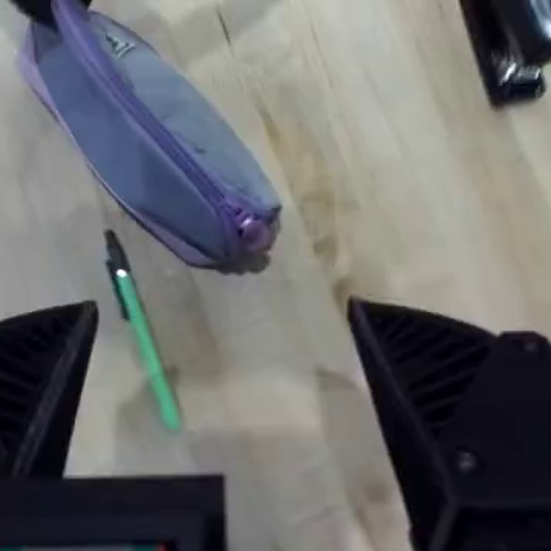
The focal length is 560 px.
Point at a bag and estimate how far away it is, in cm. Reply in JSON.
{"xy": [173, 166], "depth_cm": 32.4}
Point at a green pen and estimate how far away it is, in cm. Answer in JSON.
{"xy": [133, 312], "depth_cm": 39.4}
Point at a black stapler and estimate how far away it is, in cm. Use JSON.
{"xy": [521, 35], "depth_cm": 39.4}
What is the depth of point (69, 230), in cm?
40.8
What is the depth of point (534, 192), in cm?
42.6
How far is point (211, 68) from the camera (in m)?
0.430
